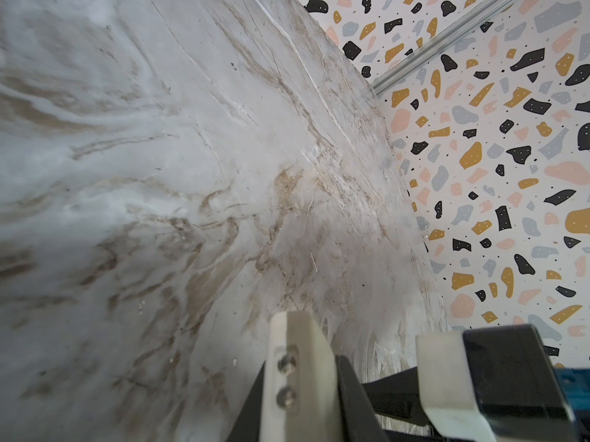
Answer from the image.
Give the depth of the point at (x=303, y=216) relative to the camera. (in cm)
It's 23.9 cm away.
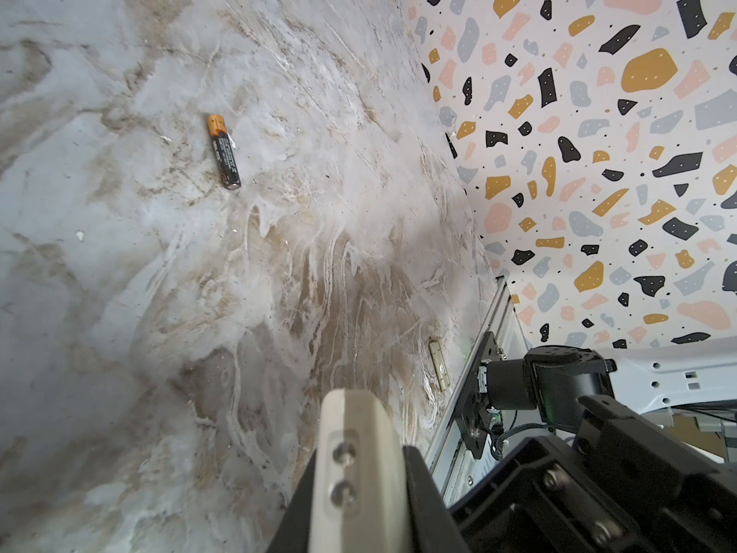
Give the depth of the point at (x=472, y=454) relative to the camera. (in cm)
It's 37.4 cm away.
